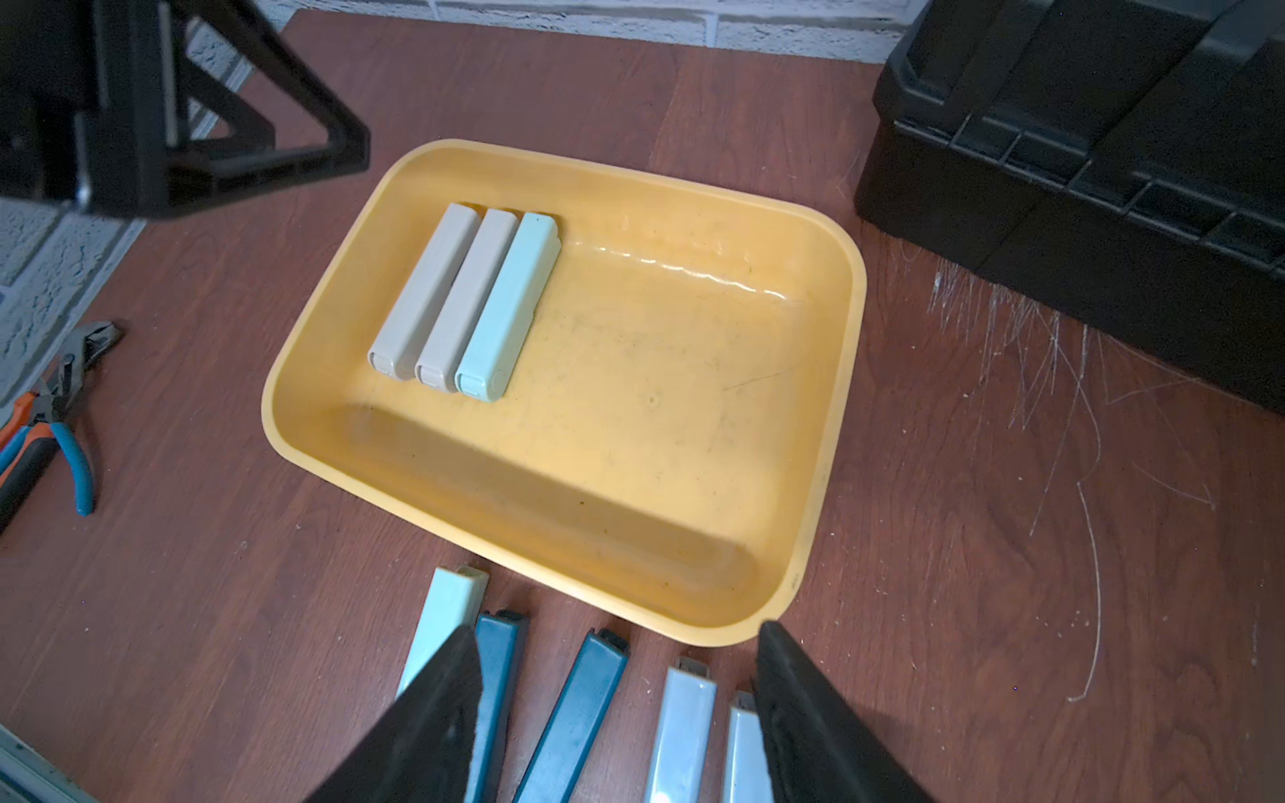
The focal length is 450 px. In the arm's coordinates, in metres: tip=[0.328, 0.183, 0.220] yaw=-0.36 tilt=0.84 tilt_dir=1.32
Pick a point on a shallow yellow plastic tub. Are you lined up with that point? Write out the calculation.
Shallow yellow plastic tub: pixel (636, 480)
Going straight down, the gripper lands at: (659, 614)
Gap right in the image ≈ -0.019 m
Gap up in the image ≈ 0.075 m
Image right, in the arm's axes = (cos(yaw), sin(yaw)) = (cos(-0.36), sin(-0.36)) = (0.936, -0.352)
Image up, in the arm's axes = (-sin(yaw), cos(yaw)) = (0.352, 0.936)
Move = gap right × image right + gap up × image up = -0.019 × (0.936, -0.352) + 0.075 × (0.352, 0.936) = (0.009, 0.077) m
New position = tip + move = (0.328, 0.183) + (0.009, 0.077) = (0.337, 0.260) m
Distance to move = √(0.009² + 0.077²) = 0.078 m
Lined up (within 0.02 m)? 0.078 ≥ 0.02, so no
